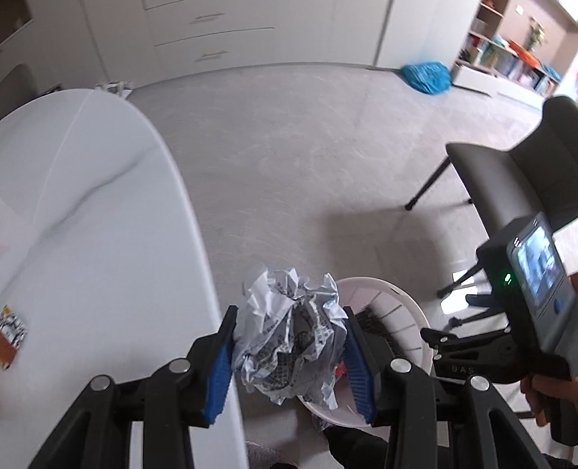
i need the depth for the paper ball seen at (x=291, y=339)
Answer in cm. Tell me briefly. 10.0 cm or so.
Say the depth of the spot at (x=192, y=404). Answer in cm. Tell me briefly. Estimated at 5.9 cm.
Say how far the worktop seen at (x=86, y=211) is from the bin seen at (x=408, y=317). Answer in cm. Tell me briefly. About 51.2 cm apart.
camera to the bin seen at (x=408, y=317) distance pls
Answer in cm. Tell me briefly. Roughly 44.1 cm from the viewpoint.
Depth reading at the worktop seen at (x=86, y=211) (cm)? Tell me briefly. Estimated at 23.1 cm.
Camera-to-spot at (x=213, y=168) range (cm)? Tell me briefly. Roughly 121.6 cm from the viewpoint.
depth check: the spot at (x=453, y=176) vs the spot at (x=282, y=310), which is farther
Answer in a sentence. The spot at (x=453, y=176) sits farther back.
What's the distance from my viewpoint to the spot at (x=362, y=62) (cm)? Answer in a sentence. The depth is 172.0 cm.
